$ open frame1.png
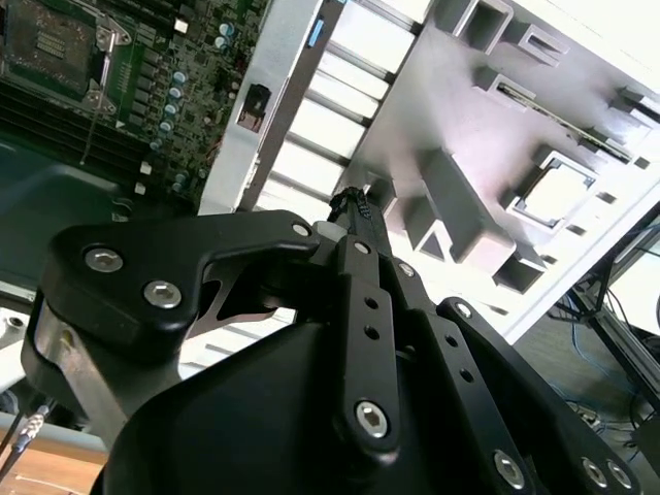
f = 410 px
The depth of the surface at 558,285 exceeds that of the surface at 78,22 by 158 mm.
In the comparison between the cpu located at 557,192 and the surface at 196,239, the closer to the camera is the surface at 196,239.
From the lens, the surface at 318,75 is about 326 mm away.
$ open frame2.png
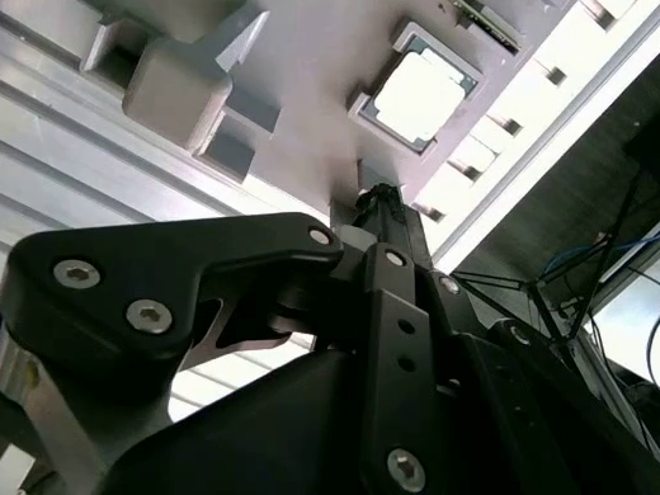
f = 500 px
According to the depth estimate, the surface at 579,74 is 305 mm from the camera.
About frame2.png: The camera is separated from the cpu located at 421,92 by 292 mm.
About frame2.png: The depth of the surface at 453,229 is 367 mm.
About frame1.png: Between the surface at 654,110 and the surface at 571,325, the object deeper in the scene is the surface at 571,325.
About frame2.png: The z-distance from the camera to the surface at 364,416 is 71 mm.
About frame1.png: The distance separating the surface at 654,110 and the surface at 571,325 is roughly 1505 mm.
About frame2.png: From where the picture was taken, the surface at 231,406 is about 72 mm away.
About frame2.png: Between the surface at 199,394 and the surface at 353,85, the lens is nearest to the surface at 353,85.
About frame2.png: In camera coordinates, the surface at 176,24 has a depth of 292 mm.
